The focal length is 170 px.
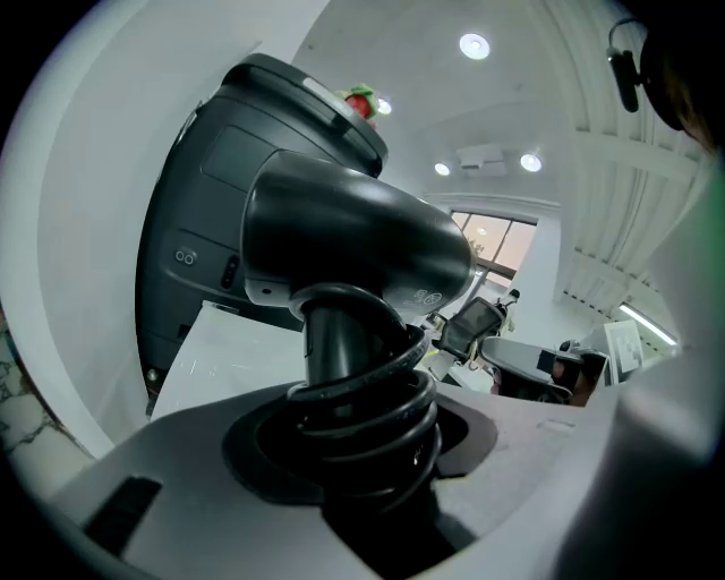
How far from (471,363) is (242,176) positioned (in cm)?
123.6

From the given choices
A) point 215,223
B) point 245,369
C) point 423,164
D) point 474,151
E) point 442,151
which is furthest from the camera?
point 423,164

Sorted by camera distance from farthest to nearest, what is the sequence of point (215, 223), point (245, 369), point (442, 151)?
point (442, 151) → point (215, 223) → point (245, 369)

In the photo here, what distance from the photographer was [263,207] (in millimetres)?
69

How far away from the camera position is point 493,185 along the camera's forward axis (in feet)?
13.312

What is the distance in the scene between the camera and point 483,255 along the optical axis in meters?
5.004

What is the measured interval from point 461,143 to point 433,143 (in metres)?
0.872

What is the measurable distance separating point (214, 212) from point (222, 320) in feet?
0.781

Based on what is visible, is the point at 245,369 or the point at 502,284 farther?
the point at 502,284

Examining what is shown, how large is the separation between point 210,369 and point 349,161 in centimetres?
54.9

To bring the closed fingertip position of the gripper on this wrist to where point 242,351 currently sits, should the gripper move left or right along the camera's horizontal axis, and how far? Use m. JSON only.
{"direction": "left", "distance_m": 0.222}

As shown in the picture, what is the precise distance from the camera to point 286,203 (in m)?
0.072

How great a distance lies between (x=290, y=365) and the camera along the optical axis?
30.9 centimetres

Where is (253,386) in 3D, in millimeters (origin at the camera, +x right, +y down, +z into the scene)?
(-173, 153, 224)

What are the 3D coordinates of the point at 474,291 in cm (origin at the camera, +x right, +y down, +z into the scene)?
(365.1, 2.7, 499.0)

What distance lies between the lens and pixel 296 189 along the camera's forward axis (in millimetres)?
72

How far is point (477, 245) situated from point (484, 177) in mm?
2313

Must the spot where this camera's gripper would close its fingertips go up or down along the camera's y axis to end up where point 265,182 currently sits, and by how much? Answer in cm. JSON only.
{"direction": "up", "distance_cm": 10.6}

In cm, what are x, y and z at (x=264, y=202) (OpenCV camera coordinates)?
(-4.6, -4.2, 6.9)

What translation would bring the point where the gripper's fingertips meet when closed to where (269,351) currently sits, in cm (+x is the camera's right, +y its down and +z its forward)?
(-19.0, 6.6, 19.0)

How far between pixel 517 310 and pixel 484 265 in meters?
2.119

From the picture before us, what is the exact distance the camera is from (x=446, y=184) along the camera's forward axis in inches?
207.16

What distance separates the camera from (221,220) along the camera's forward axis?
0.304 meters

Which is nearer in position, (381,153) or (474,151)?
(381,153)

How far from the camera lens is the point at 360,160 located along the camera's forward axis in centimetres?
41.5

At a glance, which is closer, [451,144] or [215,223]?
[215,223]

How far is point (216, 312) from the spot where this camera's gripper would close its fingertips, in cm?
34.5
